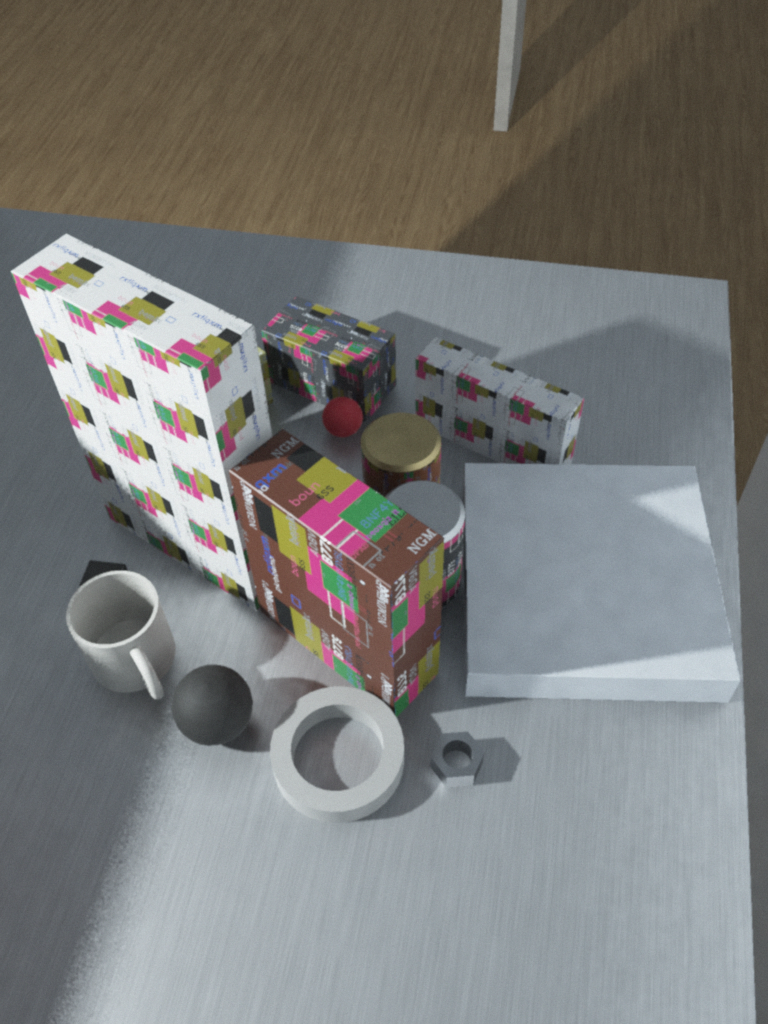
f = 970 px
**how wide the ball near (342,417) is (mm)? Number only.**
41

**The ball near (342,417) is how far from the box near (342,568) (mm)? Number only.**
327

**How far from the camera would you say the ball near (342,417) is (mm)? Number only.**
1005

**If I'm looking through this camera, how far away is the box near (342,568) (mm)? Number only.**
709

